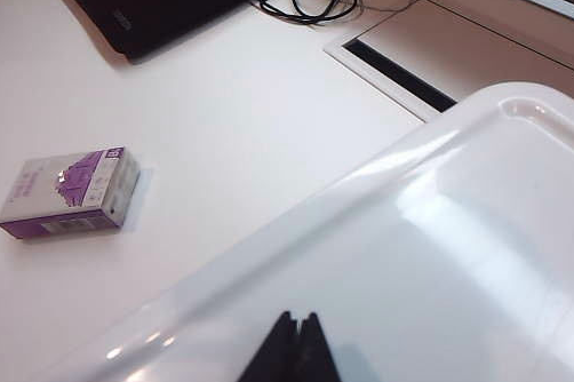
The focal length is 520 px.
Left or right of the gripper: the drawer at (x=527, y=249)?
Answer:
right
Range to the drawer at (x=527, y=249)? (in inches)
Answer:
9.8
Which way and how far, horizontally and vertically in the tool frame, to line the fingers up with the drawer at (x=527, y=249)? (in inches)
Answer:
3.6 to the right, 3.8 down
